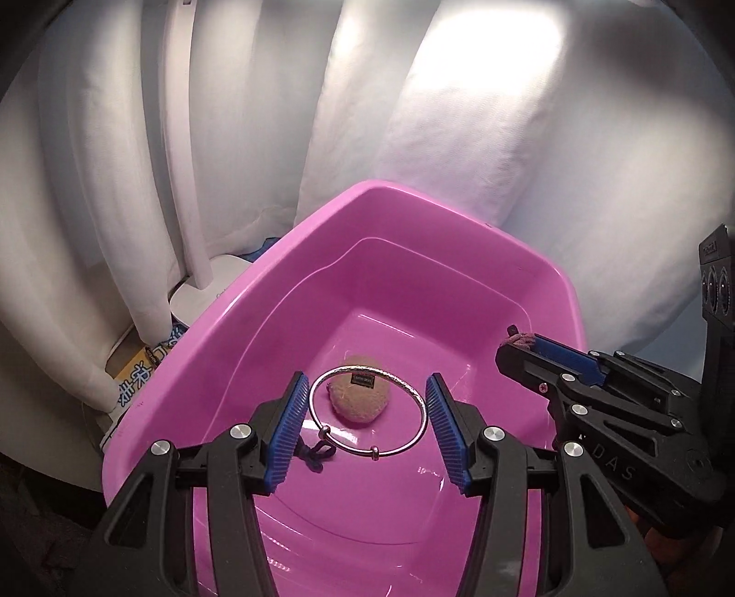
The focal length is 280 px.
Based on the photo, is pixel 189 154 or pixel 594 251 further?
pixel 594 251

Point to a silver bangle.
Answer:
(349, 449)

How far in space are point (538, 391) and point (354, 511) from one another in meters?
0.223

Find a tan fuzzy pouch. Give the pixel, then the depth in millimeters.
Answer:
(361, 397), 273 millimeters

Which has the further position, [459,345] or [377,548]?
[459,345]

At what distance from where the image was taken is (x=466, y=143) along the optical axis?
21.4cm

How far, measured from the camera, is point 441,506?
0.245 m

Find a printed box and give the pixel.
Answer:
(138,372)

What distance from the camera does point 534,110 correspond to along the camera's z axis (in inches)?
6.41

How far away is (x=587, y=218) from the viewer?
0.238 metres

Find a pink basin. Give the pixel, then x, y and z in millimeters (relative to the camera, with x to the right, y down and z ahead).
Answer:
(257, 285), at (-68, -14, 164)

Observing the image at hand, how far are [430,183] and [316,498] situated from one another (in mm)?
338

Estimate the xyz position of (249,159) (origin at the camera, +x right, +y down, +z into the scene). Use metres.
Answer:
(-0.148, -0.184, 0.294)

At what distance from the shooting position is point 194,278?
1.088 feet

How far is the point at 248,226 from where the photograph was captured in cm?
37.8

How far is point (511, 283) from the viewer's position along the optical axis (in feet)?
0.923

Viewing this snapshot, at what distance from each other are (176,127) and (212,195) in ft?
0.355

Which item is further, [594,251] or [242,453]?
[594,251]

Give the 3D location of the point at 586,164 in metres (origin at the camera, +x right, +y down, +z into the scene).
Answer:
(0.233, -0.153, 0.204)

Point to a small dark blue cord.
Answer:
[317, 455]

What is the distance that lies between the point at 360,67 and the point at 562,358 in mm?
312

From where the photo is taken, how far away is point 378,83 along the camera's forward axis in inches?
9.53
